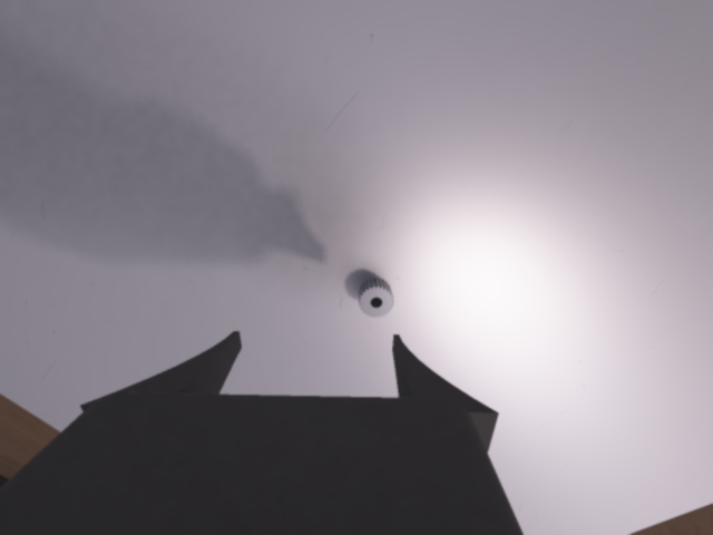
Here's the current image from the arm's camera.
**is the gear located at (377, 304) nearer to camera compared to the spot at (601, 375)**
yes

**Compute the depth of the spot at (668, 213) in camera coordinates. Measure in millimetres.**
It's about 163 millimetres away.

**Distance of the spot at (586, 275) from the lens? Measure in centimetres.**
Somewhere near 17.7 centimetres.

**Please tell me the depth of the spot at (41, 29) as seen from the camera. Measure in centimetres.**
13.1 centimetres from the camera.

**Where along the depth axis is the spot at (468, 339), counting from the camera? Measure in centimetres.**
Depth: 19.3 centimetres.

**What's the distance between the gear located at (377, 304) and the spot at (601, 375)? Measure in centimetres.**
My estimate is 18.2 centimetres.

